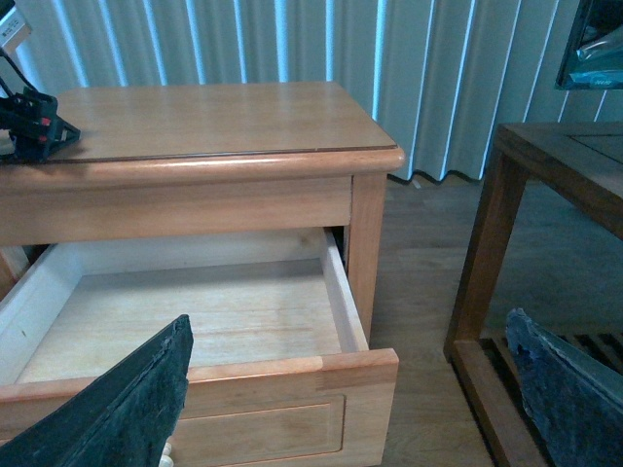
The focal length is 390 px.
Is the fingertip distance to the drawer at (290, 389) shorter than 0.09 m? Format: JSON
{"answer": false}
